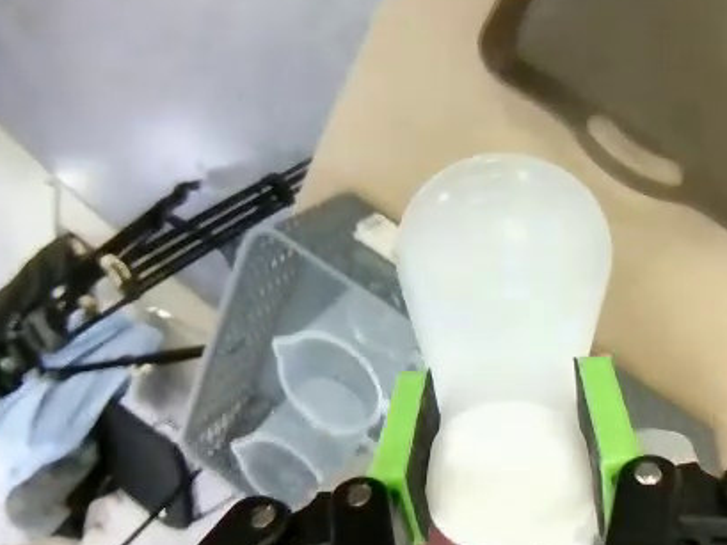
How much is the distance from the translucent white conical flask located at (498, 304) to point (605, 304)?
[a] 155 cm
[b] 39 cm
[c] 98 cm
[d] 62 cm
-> [b] 39 cm
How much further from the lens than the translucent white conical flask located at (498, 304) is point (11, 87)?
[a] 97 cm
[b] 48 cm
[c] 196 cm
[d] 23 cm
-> [c] 196 cm
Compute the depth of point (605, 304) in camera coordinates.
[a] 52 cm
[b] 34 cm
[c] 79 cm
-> [a] 52 cm
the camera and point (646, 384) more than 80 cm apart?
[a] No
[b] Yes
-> [a] No
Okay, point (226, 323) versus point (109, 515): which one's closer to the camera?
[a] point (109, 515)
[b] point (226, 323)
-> [b] point (226, 323)
